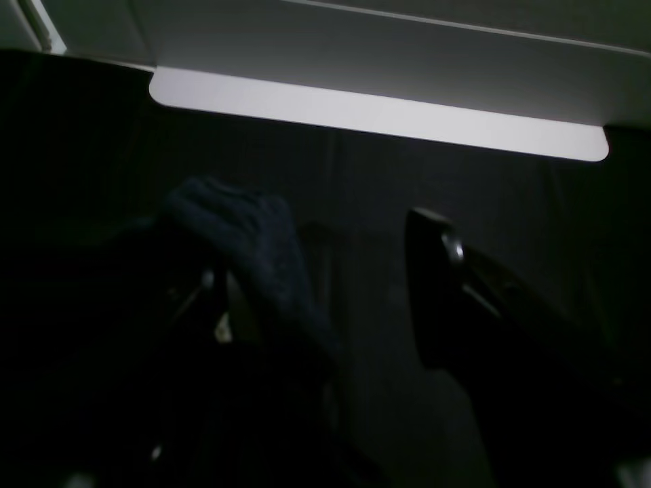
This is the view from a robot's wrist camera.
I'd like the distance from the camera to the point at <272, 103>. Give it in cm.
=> 42.5 centimeters.
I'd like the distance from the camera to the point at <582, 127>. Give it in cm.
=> 45.3 centimeters.
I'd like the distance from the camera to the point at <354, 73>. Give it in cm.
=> 41.6 centimeters.
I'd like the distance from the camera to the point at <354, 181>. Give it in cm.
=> 39.4 centimeters.
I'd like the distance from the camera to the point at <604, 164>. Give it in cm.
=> 43.4 centimeters.
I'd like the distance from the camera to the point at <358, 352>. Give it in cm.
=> 32.1 centimeters.
